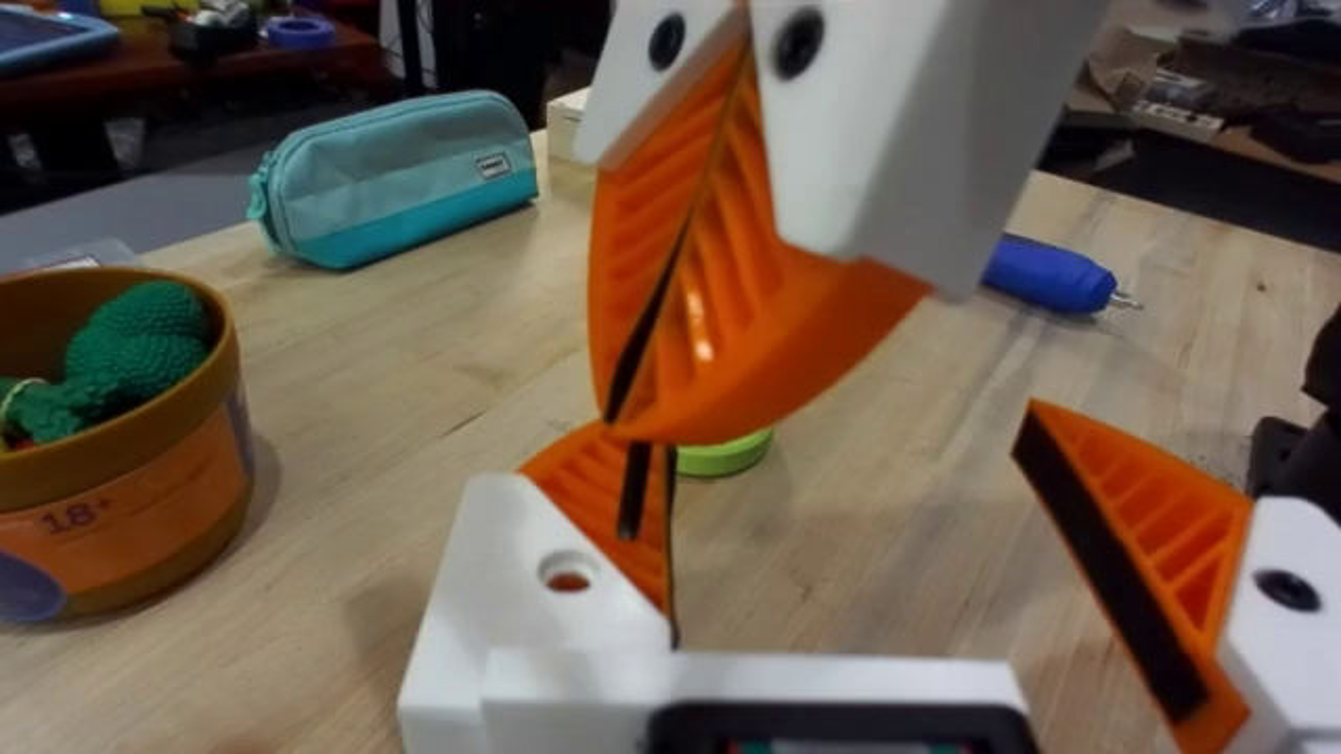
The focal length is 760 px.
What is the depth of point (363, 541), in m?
0.361
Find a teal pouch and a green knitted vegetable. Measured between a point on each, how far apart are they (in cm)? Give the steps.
Teal pouch: at (399, 179), depth ≈ 57.1 cm
Green knitted vegetable: at (116, 346), depth ≈ 31.2 cm
Offset in the image plane ≈ 14.1 cm
Depth offset = 57.1 − 31.2 = 25.9 cm
Total distance = √(offset in the image plane² + depth offset²) = √(14.1² + 25.9²) = 29.5 cm
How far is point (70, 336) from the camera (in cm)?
34.6
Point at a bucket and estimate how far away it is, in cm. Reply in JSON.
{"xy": [147, 503], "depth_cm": 29.5}
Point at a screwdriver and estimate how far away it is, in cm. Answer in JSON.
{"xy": [1048, 273], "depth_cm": 58.2}
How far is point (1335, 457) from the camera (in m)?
0.347
